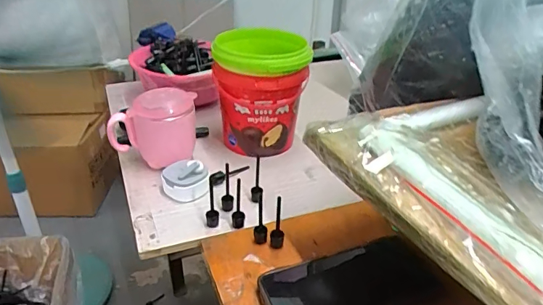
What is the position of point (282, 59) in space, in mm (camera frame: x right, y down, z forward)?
(14, -115, 533)

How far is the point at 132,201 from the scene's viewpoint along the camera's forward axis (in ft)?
1.737

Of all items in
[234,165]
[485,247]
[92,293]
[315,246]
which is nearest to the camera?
[485,247]

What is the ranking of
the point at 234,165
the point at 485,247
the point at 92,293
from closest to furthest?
the point at 485,247 < the point at 234,165 < the point at 92,293

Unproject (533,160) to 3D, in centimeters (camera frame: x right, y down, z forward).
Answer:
(18.0, 0.5, 29.7)

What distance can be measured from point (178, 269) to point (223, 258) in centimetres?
87.6

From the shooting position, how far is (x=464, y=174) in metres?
0.333

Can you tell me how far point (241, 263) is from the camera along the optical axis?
44.0 centimetres

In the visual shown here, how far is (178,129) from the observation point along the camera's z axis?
0.565 meters

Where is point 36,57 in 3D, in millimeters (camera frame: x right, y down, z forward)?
(-888, -361, 1627)

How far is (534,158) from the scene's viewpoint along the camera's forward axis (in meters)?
0.299

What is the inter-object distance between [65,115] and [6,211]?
412mm

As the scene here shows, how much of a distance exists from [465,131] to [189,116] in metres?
0.326

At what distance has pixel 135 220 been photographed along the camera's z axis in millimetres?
497

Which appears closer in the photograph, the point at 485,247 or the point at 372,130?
the point at 485,247

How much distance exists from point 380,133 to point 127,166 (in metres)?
0.361

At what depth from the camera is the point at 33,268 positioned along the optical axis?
84.1cm

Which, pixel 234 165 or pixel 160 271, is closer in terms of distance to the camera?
pixel 234 165

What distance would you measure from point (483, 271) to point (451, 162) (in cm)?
11.3

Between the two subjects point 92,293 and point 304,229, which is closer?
point 304,229

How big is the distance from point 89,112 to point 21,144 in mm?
271

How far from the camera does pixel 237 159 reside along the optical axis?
1.967 ft

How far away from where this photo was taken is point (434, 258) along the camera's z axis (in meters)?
0.281
